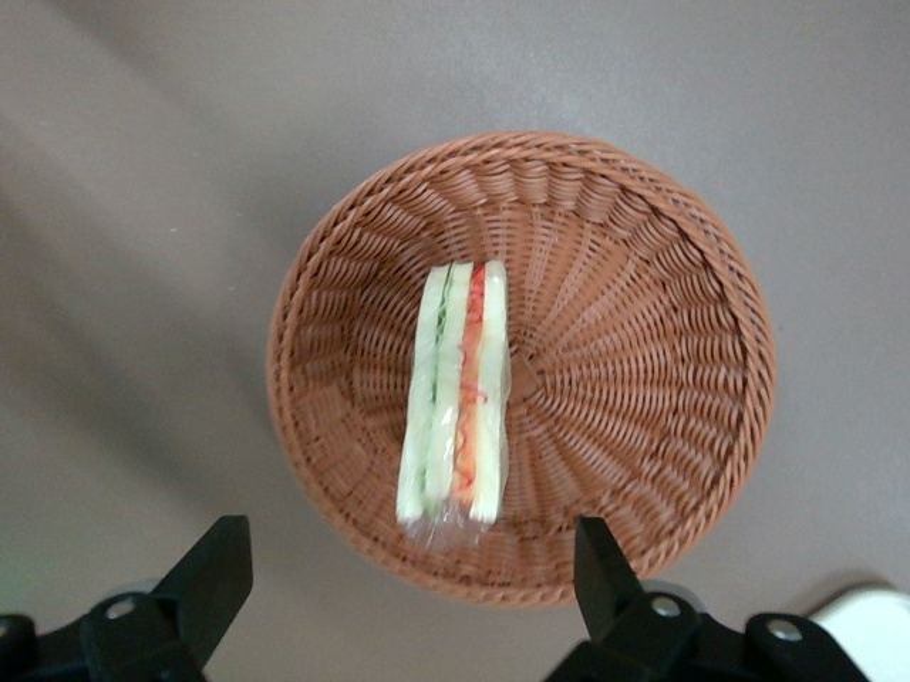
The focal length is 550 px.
- what's the in-plane offset to the basket at (640, 357) from the tool tip's line
Tell me briefly.
- 128 millimetres right and 16 millimetres up.
- How much farther forward along the gripper's axis is the basket at (640, 357) than the fingertips? Tell me briefly.
- Roughly 189 millimetres ahead of the tips.
